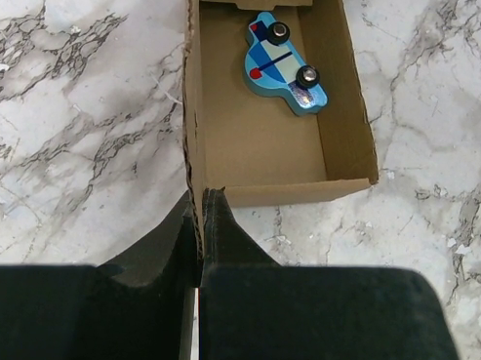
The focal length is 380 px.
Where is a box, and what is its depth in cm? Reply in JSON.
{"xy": [272, 156], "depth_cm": 26.7}
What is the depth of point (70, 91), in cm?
26.0
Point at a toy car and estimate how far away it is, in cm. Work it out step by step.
Location: (277, 72)
Endpoints: (248, 26), (306, 113)
Span in the image = √((306 - 248)² + (113 - 26)²) = 105 px
Real span ≈ 7.4 cm
Distance from the camera = focal length × real span / span in the image = 380 × 7.4 / 105 = 26.8 cm
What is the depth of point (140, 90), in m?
0.27
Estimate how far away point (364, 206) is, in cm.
28.1
